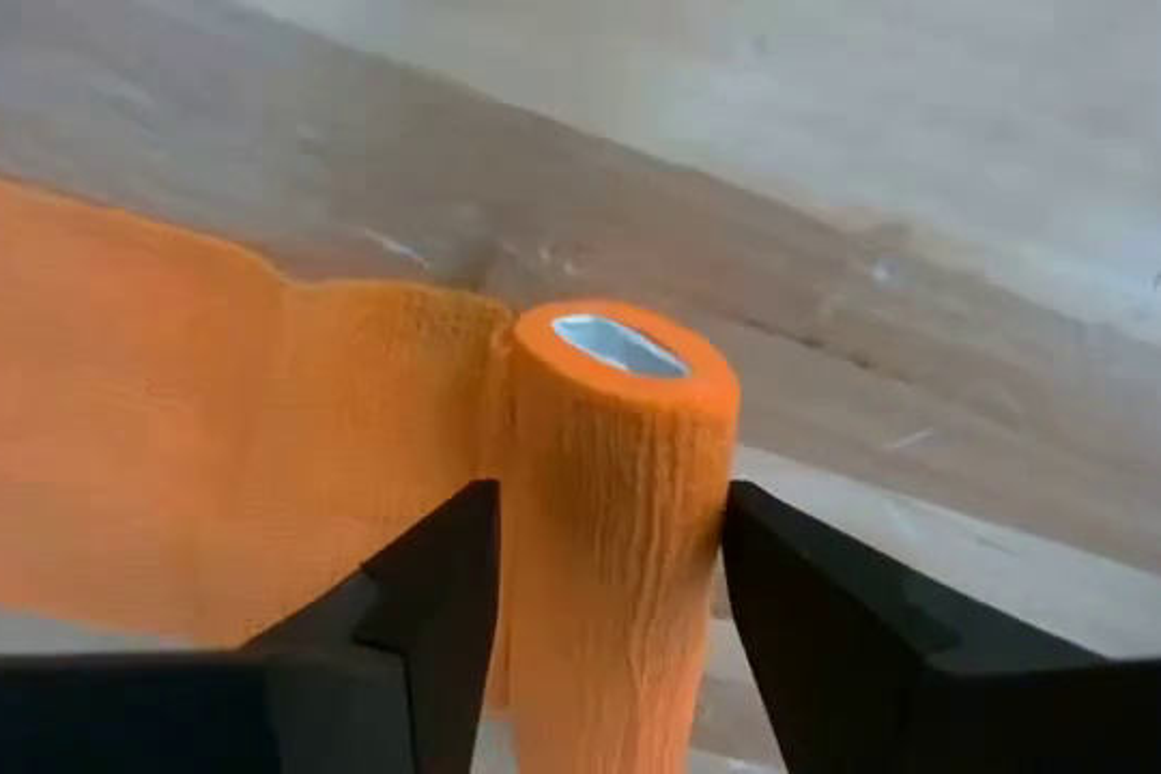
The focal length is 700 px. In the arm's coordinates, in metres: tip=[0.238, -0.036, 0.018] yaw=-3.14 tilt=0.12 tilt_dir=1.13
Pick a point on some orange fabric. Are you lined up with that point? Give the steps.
Orange fabric: pixel (162, 426)
Spot straight below the gripper: (613, 508)
Gap right in the picture: about -0.087 m
Gap up in the picture: about -0.001 m
Picture right, in the arm's axes = (cos(yaw), sin(yaw)) = (cos(-3.14), sin(-3.14)) = (-1.000, -0.002)
Picture up, in the arm's axes = (-sin(yaw), cos(yaw)) = (0.002, -1.000)
Move = gap right * picture right + gap up * picture up = -0.087 * (-1.000, -0.002) + (-0.001) * (0.002, -1.000) = (0.087, 0.001) m
Goal = tip + move = (0.238, -0.036) + (0.087, 0.001) = (0.325, -0.035) m
Length of the move = sqrt(0.087^2 + 0.001^2) = 0.087 m
Lined up (within 0.02 m)? 0.087 >= 0.02, so no
